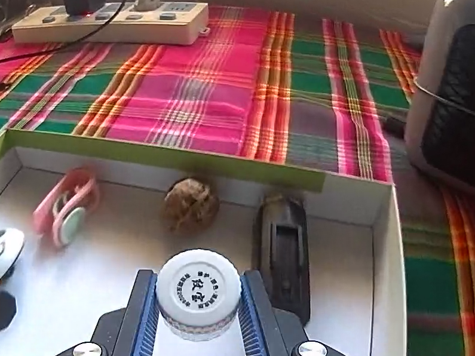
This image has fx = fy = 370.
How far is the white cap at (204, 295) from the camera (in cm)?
11.3
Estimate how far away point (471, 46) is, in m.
0.147
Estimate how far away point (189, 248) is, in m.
0.190
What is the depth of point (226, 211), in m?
0.205
